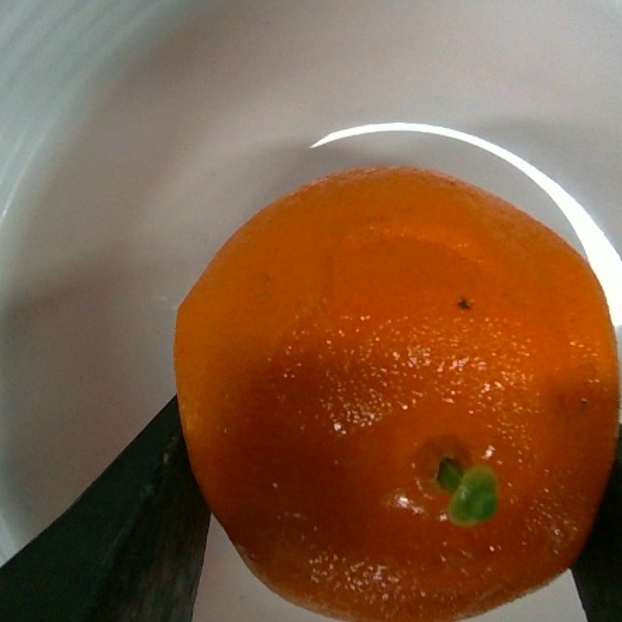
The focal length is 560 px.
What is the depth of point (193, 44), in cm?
10.2
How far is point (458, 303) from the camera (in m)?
0.068
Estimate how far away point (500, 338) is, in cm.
6.8
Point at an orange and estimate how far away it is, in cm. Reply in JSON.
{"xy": [400, 397], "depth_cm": 6.7}
